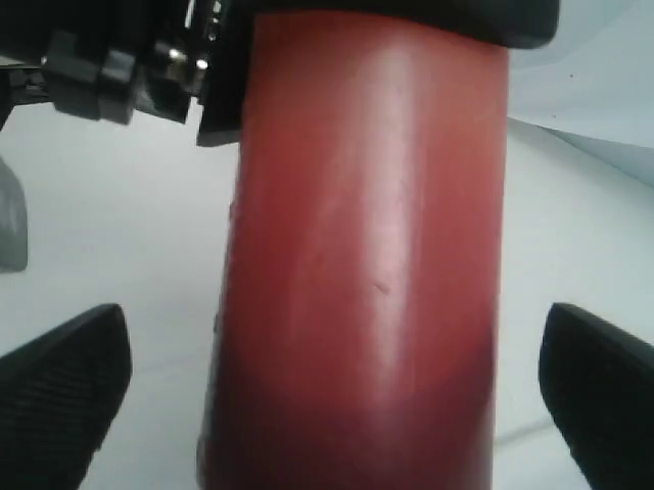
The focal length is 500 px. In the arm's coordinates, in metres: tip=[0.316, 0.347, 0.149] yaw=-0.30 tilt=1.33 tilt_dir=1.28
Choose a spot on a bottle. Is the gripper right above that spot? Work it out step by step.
Bottle: pixel (367, 265)
Going straight down, the gripper lands at: (333, 365)
Offset right in the picture ≈ 0.005 m
Offset up in the picture ≈ -0.011 m, ignoring height (the point only appears above the landing spot because of the viewpoint)
Picture right, in the arm's axes = (cos(yaw), sin(yaw)) = (cos(-0.30), sin(-0.30)) = (0.955, -0.296)
Picture up, in the arm's axes = (-sin(yaw), cos(yaw)) = (0.296, 0.955)
Move = offset right × picture right + offset up × picture up = 0.005 × (0.955, -0.296) + (-0.011) × (0.296, 0.955) = (0.002, -0.012) m
Goal = tip + move = (0.316, 0.347) + (0.002, -0.012) = (0.318, 0.335) m
Length of the move = √(0.002² + (-0.012)²) = 0.012 m
Lined up (within 0.02 m)? 0.012 < 0.02, so yes
